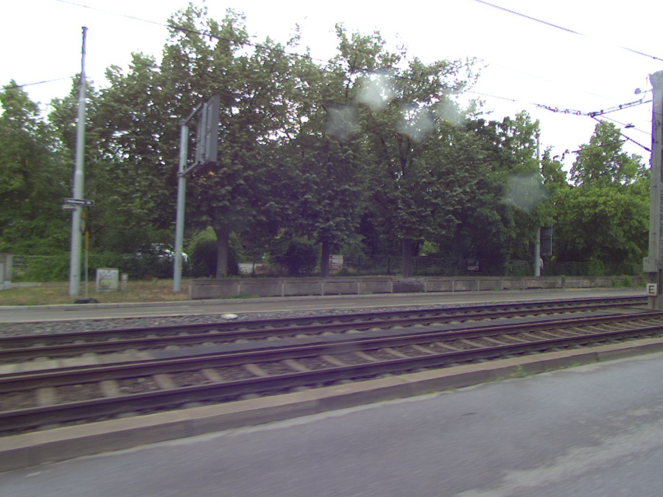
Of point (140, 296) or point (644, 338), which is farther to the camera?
point (140, 296)

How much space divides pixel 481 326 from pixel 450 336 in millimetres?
1950

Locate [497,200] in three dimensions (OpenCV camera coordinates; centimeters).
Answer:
(990, -274, 2855)

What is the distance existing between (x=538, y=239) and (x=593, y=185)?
8.64 meters

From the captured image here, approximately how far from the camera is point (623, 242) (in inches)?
1506

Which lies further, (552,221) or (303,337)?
(552,221)

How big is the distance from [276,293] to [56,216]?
1399 cm

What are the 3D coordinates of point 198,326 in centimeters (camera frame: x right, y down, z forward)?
(-289, 162, 1000)

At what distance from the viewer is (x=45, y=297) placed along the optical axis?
16664mm

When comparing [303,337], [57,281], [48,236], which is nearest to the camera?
[303,337]

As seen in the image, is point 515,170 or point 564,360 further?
point 515,170

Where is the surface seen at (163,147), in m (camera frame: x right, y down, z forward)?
(-7.72, -4.45, 21.00)

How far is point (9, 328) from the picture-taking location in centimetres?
921

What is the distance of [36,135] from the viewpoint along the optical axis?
23482 millimetres

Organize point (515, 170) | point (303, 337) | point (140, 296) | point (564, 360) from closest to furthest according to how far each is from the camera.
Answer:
point (564, 360) < point (303, 337) < point (140, 296) < point (515, 170)

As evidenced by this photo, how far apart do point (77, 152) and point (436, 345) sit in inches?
630

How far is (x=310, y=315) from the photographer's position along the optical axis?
456 inches

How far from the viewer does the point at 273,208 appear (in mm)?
23224

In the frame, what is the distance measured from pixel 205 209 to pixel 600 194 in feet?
97.4

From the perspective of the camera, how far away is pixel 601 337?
31.4 ft

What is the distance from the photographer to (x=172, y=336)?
819 cm

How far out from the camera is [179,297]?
61.3ft

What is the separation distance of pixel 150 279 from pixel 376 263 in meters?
18.6
